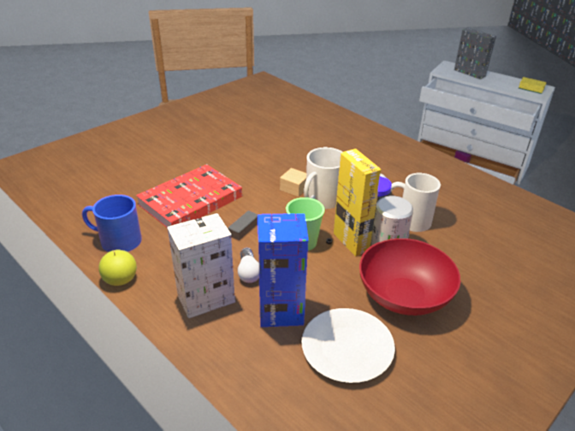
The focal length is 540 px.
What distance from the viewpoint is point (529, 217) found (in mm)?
1224

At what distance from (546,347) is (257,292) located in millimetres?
527

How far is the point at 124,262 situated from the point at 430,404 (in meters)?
0.59

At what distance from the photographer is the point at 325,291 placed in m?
1.03

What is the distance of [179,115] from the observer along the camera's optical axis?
1.58 metres

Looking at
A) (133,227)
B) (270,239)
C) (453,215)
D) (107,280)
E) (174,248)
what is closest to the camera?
(270,239)

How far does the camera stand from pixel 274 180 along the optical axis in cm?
132.5

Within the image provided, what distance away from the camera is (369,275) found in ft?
3.38

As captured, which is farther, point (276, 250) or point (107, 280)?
point (107, 280)

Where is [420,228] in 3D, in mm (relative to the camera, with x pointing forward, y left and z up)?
(1171, -292, -29)

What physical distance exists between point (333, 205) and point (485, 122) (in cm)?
177.6

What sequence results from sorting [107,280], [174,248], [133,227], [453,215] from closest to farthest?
[174,248], [107,280], [133,227], [453,215]

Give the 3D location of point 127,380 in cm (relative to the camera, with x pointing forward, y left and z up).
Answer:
(22.9, 6.6, -6.9)

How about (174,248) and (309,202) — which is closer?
(174,248)

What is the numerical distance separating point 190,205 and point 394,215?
1.469ft

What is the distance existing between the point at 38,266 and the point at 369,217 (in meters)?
0.83

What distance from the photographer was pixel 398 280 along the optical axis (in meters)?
1.05

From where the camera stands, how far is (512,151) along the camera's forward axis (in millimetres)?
2696

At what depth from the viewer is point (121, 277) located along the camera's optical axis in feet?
3.28

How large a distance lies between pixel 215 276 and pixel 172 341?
0.427 ft

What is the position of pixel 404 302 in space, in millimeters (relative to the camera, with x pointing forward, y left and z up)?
(1001, -219, -163)

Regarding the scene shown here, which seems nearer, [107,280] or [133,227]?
[107,280]

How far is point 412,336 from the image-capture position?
0.94 m
